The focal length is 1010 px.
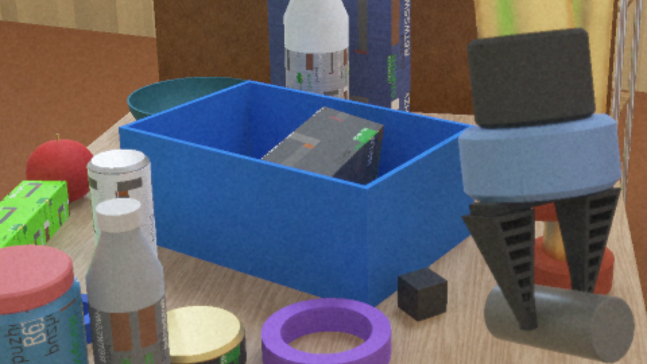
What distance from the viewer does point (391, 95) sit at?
1.26 m

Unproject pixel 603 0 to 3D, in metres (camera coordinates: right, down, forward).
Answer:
(0.240, -0.156, 0.848)

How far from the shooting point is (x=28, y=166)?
1145 millimetres

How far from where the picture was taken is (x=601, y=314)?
1.606 ft

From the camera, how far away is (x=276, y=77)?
1352 mm

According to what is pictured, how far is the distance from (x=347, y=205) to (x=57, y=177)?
0.39 metres

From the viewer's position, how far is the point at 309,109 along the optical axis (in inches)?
44.93

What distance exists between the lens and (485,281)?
96.7 cm

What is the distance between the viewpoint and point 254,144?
47.60 inches

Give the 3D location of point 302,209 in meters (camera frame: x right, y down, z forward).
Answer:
(-0.018, 0.025, 0.927)

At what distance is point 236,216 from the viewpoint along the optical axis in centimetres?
98.0
